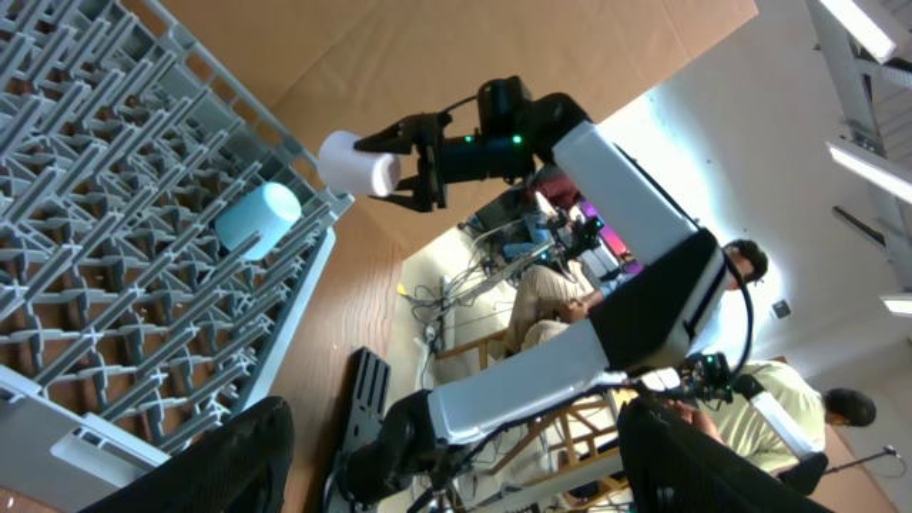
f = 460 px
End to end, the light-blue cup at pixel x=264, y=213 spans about 0.104 m.
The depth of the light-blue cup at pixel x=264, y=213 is 0.546 m.
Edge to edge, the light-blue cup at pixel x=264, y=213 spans 0.063 m.
